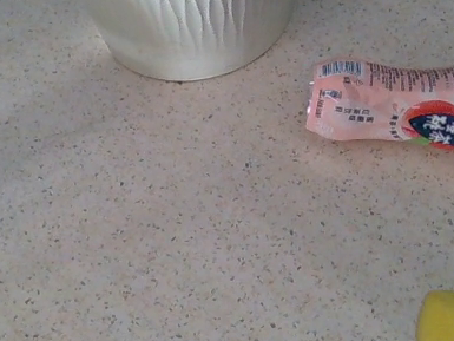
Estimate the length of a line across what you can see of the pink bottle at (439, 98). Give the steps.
True span ≈ 6.3 cm
Edge pixels: (437, 148), (441, 68)
Span in pixels = √((441 - 437)² + (148 - 68)²) = 80 px
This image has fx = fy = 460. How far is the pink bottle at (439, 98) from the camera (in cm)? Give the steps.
Distance = focal length · true span / span in pixels = 460 · 6.3 / 80 = 36.2 cm
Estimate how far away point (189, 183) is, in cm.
41.1
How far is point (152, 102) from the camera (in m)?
0.46
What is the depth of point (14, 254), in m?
0.40
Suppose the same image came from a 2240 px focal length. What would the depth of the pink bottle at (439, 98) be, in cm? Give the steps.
Distance = focal length · true span / span in pixels = 2240 · 6.3 / 80 = 176.4 cm
